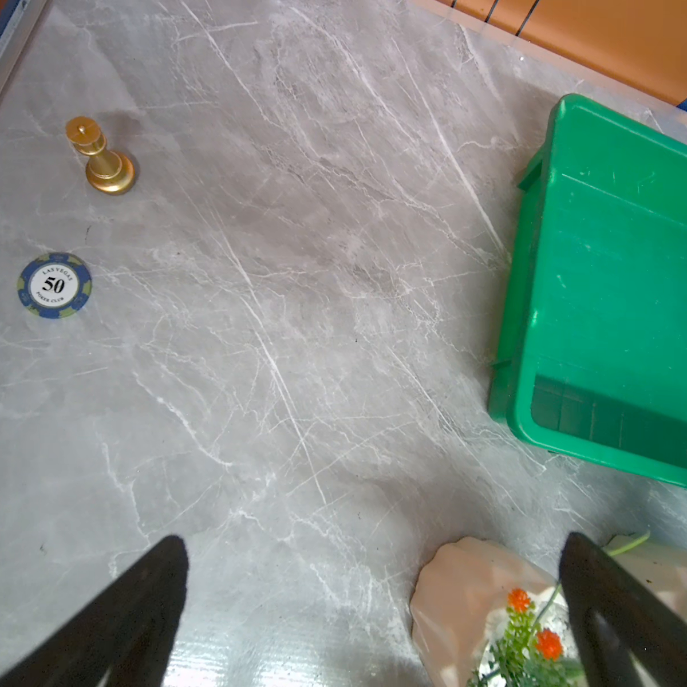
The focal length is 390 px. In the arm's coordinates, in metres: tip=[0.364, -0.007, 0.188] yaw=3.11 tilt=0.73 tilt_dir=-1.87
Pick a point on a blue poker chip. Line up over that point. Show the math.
Blue poker chip: at (54, 282)
Spot straight below the gripper: (317, 479)
Offset right in the image ≈ -0.172 m
Offset up in the image ≈ 0.117 m
Image right, in the arm's axes = (cos(yaw), sin(yaw)) = (cos(3.11), sin(3.11)) = (-1.000, 0.032)
Image up, in the arm's axes = (-sin(yaw), cos(yaw)) = (-0.032, -1.000)
Move = offset right * image right + offset up * image up = -0.172 * (-1.000, 0.032) + 0.117 * (-0.032, -1.000) = (0.168, -0.123) m
Target = tip + move = (0.364, -0.007) + (0.168, -0.123) = (0.532, -0.130) m
Length of the move = sqrt(0.168^2 + (-0.123)^2) = 0.208 m
Lined up before moving (within 0.02 m)? 0.208 >= 0.02, so no
